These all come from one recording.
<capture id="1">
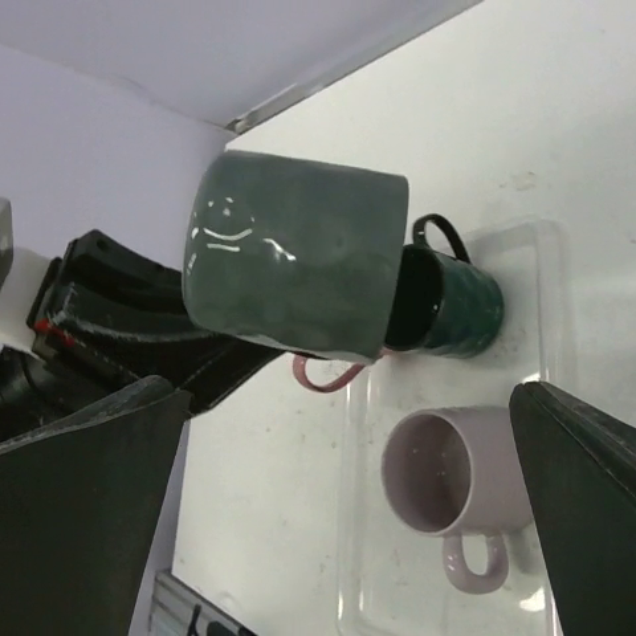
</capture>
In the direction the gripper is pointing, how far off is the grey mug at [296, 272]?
Roughly 3.2 inches ahead of the tips.
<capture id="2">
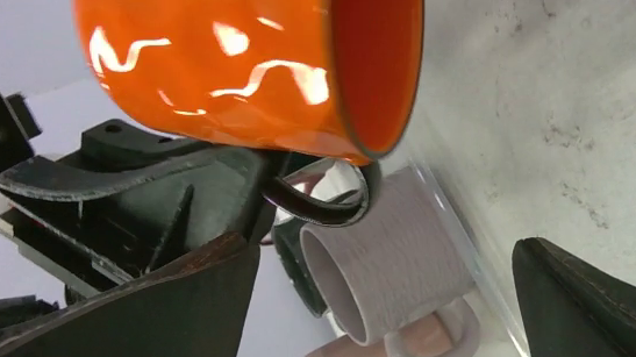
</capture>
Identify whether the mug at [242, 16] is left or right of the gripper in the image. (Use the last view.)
Left, I think.
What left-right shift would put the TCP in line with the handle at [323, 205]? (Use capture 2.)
Around 0.9 inches to the left.
